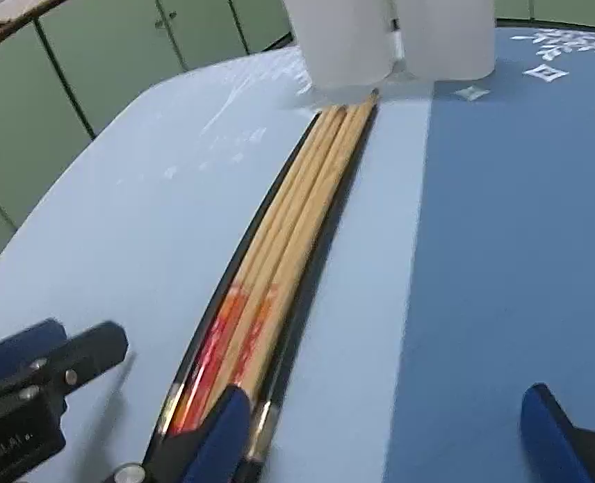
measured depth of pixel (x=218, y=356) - 15.8 cm
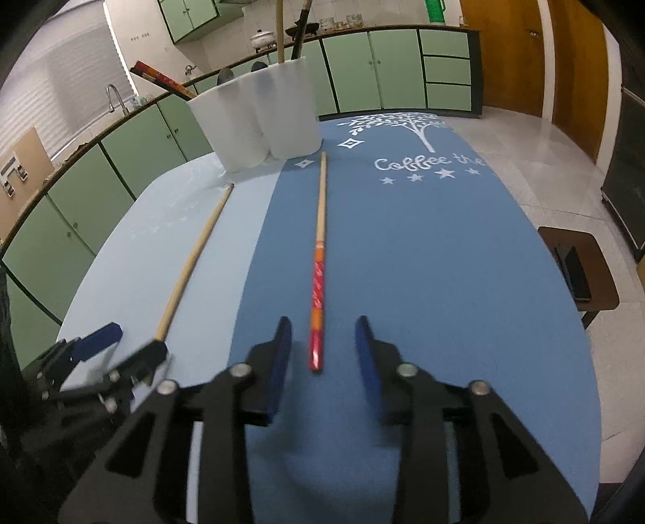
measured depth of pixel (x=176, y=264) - 20.9 cm
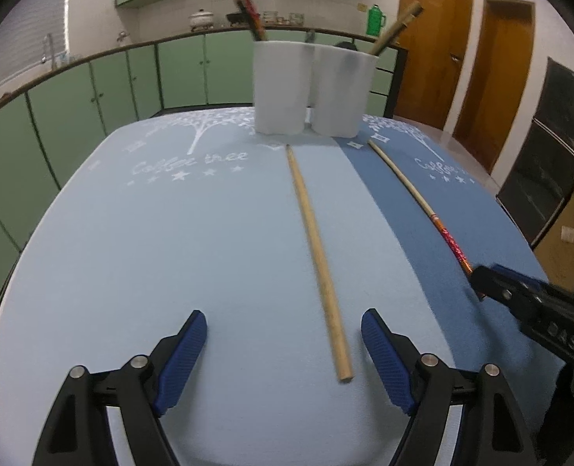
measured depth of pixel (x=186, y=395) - 8.9 cm
